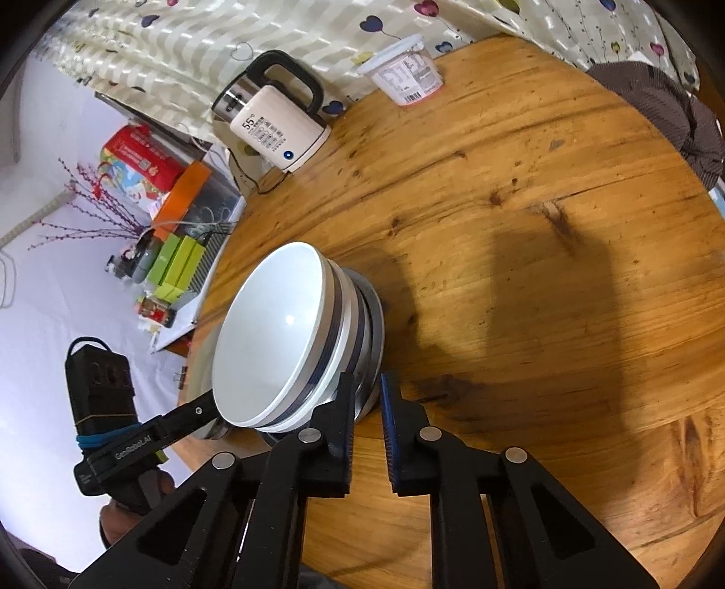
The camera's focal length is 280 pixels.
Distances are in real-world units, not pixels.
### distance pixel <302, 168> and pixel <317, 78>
22.5 centimetres

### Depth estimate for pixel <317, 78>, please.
44.1 centimetres

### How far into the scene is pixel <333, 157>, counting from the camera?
41.1 centimetres

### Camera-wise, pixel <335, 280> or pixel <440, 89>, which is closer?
pixel <335, 280>

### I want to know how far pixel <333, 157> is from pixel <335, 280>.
36.6 centimetres

